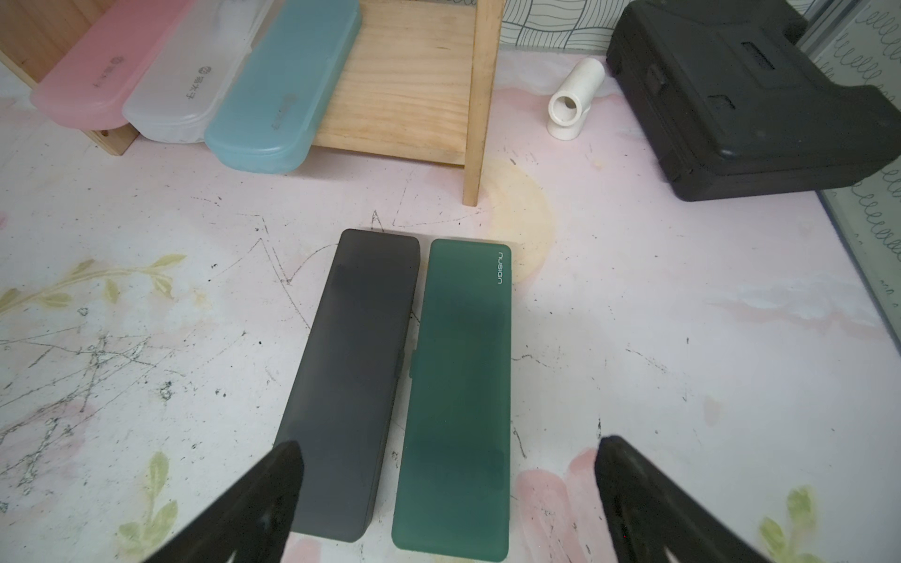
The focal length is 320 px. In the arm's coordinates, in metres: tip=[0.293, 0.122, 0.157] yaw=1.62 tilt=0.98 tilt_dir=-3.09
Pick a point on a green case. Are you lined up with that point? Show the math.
Green case: at (452, 511)
Spot straight below the gripper: (445, 463)
Gap right in the image ≈ 0.005 m
Gap up in the image ≈ -0.022 m
Image right, in the arm's axes = (cos(yaw), sin(yaw)) = (cos(1.62), sin(1.62)) = (-0.049, 0.999)
Image up, in the arm's axes = (-sin(yaw), cos(yaw)) = (-0.999, -0.049)
Move = gap right * image right + gap up * image up = 0.005 * (-0.049, 0.999) + (-0.022) * (-0.999, -0.049) = (0.022, 0.006) m
Target = tip + move = (0.293, 0.122) + (0.022, 0.006) = (0.315, 0.128) m
Distance to move = sqrt(0.022^2 + 0.006^2) = 0.023 m
Lined up (within 0.02 m)? 0.023 >= 0.02, so no
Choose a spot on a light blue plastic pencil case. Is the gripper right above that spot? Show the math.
Light blue plastic pencil case: at (264, 125)
Spot straight below the gripper: (445, 463)
Gap right in the image ≈ -0.141 m
Gap up in the image ≈ 0.207 m
Image right, in the arm's axes = (cos(yaw), sin(yaw)) = (cos(1.62), sin(1.62)) = (-0.049, 0.999)
Image up, in the arm's axes = (-sin(yaw), cos(yaw)) = (-0.999, -0.049)
Move = gap right * image right + gap up * image up = -0.141 * (-0.049, 0.999) + 0.207 * (-0.999, -0.049) = (-0.200, -0.151) m
Target = tip + move = (0.293, 0.122) + (-0.200, -0.151) = (0.093, -0.029) m
Distance to move = sqrt((-0.200)^2 + (-0.151)^2) = 0.251 m
Lined up (within 0.02 m)? 0.251 >= 0.02, so no
